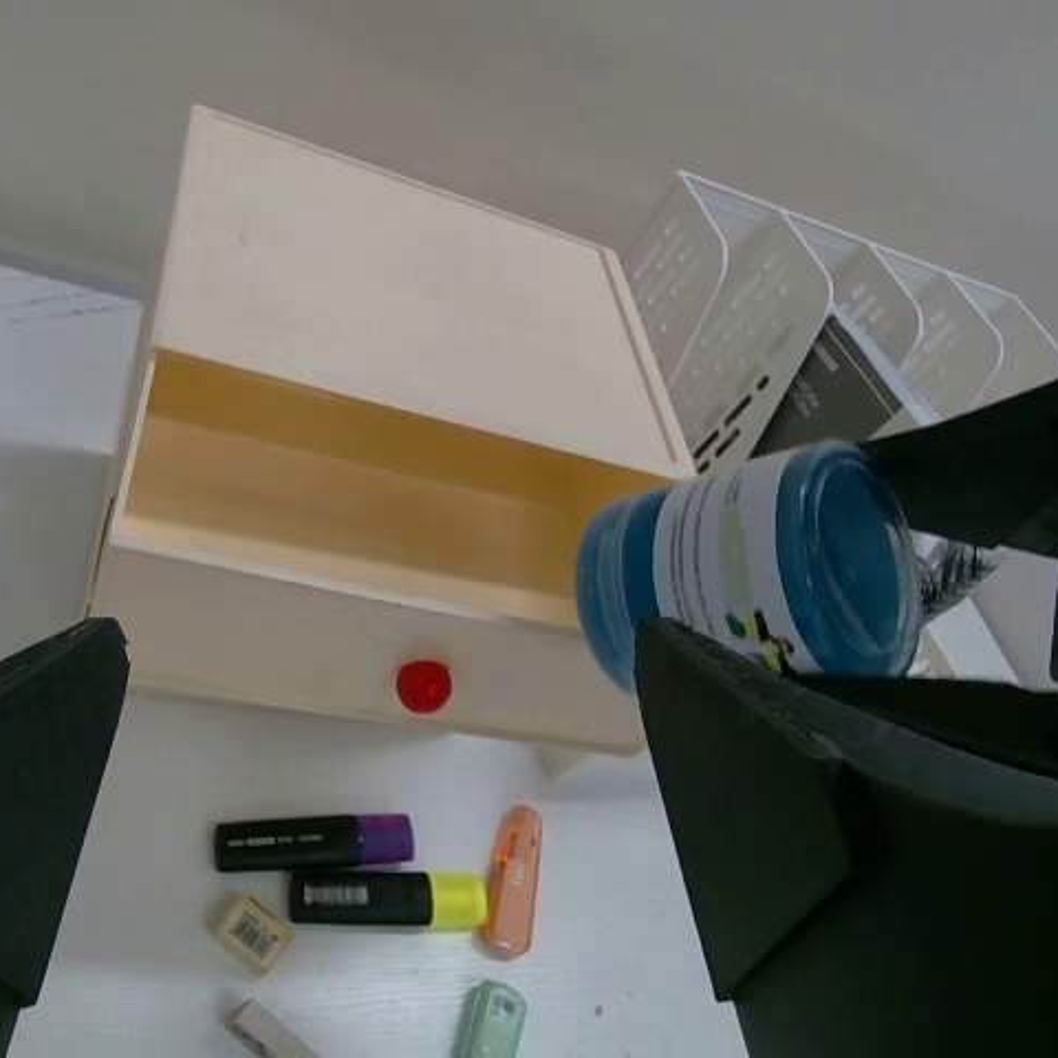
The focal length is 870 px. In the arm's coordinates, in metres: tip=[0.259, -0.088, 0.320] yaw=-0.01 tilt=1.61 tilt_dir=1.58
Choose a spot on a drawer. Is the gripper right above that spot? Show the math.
Drawer: pixel (397, 391)
Going straight down, the gripper lands at: (111, 1027)
Error right in the picture ≈ 0.033 m
Error up in the picture ≈ 0.164 m
Picture right, in the arm's axes = (cos(yaw), sin(yaw)) = (cos(-0.01), sin(-0.01)) = (1.000, -0.010)
Picture up, in the arm's axes = (-sin(yaw), cos(yaw)) = (0.010, 1.000)
Move = error right · picture right + error up · picture up = 0.033 · (1.000, -0.010) + 0.164 · (0.010, 1.000) = (0.035, 0.164) m
Target = tip + move = (0.259, -0.088) + (0.035, 0.164) = (0.294, 0.076) m
Length of the move = √(0.035² + 0.164²) = 0.168 m
Lined up (within 0.02 m)? 0.168 ≥ 0.02, so no
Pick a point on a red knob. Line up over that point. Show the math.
Red knob: pixel (424, 682)
Going straight down, the gripper lands at: (111, 1027)
Error right in the picture ≈ 0.058 m
Error up in the picture ≈ 0.068 m
Picture right, in the arm's axes = (cos(yaw), sin(yaw)) = (cos(-0.01), sin(-0.01)) = (1.000, -0.010)
Picture up, in the arm's axes = (-sin(yaw), cos(yaw)) = (0.010, 1.000)
Move = error right · picture right + error up · picture up = 0.058 · (1.000, -0.010) + 0.068 · (0.010, 1.000) = (0.059, 0.067) m
Target = tip + move = (0.259, -0.088) + (0.059, 0.067) = (0.318, -0.021) m
Length of the move = √(0.059² + 0.067²) = 0.089 m
Already lined up (within 0.02 m)? 0.089 ≥ 0.02, so no
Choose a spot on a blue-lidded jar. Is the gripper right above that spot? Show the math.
Blue-lidded jar: pixel (781, 552)
Going straight down, the gripper lands at: (111, 1027)
Error right in the picture ≈ 0.097 m
Error up in the picture ≈ 0.043 m
Picture right, in the arm's axes = (cos(yaw), sin(yaw)) = (cos(-0.01), sin(-0.01)) = (1.000, -0.010)
Picture up, in the arm's axes = (-sin(yaw), cos(yaw)) = (0.010, 1.000)
Move = error right · picture right + error up · picture up = 0.097 · (1.000, -0.010) + 0.043 · (0.010, 1.000) = (0.097, 0.042) m
Target = tip + move = (0.259, -0.088) + (0.097, 0.042) = (0.356, -0.046) m
Length of the move = √(0.097² + 0.042²) = 0.106 m
Lined up (within 0.02 m)? 0.106 ≥ 0.02, so no
